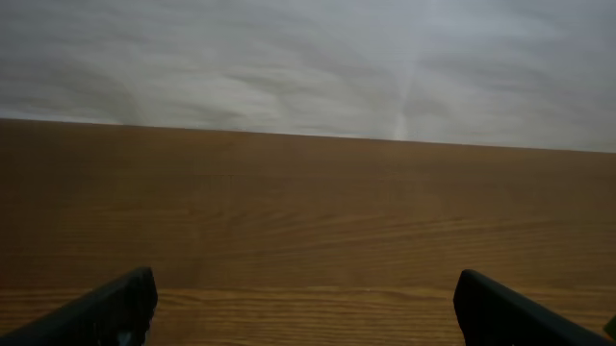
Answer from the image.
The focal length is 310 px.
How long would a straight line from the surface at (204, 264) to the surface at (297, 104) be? 38.4 cm
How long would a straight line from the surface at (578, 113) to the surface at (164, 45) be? 85.4 cm
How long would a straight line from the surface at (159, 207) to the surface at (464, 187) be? 46.6 cm
